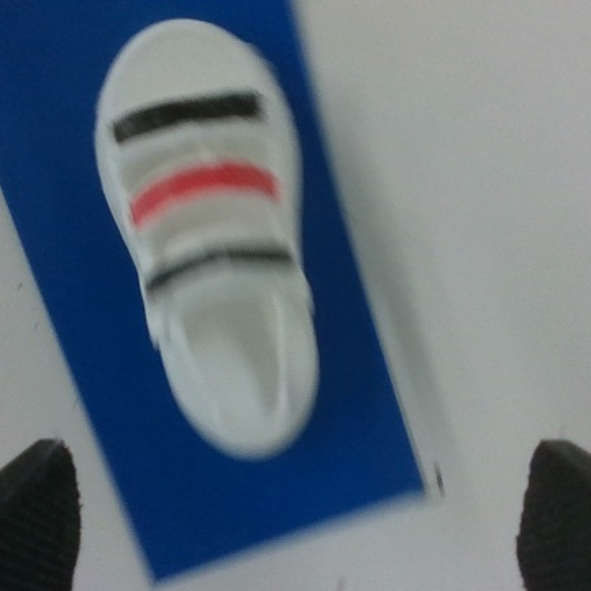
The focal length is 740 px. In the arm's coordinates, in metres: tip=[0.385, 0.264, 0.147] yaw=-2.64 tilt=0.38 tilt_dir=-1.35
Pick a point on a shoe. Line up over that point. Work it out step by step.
Shoe: at (197, 133)
Where the gripper would land: (251, 425)
Offset right in the picture ≈ -0.014 m
Offset up in the picture ≈ 0.075 m
Picture right, in the arm's axes = (cos(yaw), sin(yaw)) = (cos(-2.64), sin(-2.64)) = (-0.877, -0.481)
Picture up, in the arm's axes = (-sin(yaw), cos(yaw)) = (0.481, -0.877)
Move = offset right × picture right + offset up × picture up = -0.014 × (-0.877, -0.481) + 0.075 × (0.481, -0.877) = (0.048, -0.059) m
Goal = tip + move = (0.385, 0.264) + (0.048, -0.059) = (0.433, 0.205) m
Length of the move = √(0.048² + (-0.059)²) = 0.076 m
Already lined up (within 0.02 m)? 0.076 ≥ 0.02, so no
